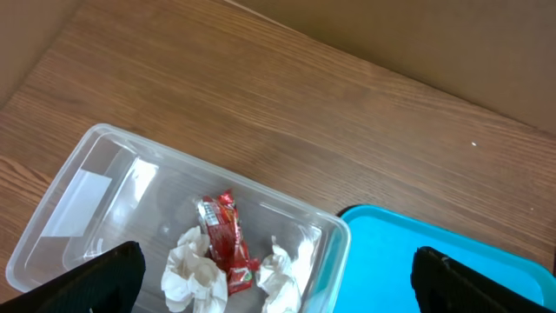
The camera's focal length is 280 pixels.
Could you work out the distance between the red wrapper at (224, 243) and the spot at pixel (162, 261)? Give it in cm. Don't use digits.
Ten centimetres
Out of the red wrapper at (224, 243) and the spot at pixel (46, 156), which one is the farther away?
The spot at pixel (46, 156)
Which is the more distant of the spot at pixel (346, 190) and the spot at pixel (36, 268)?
The spot at pixel (346, 190)
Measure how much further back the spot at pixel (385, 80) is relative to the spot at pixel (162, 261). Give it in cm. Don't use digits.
Eight centimetres
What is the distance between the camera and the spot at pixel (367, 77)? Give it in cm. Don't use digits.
Forty-six centimetres
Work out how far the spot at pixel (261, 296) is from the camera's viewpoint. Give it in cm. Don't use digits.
Thirty-seven centimetres
